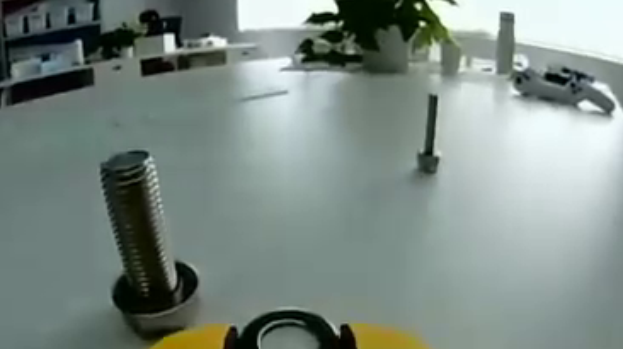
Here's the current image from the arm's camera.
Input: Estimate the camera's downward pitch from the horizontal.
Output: 23 deg
